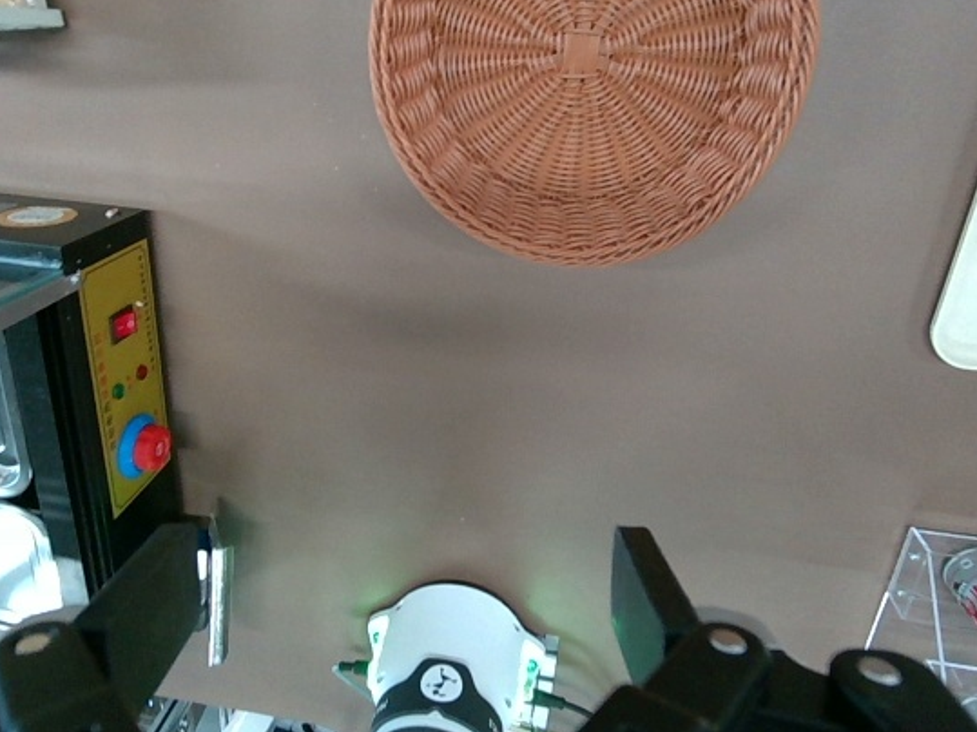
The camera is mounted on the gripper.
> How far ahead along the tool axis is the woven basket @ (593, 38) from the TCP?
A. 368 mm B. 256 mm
A
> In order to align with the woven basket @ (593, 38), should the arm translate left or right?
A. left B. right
B
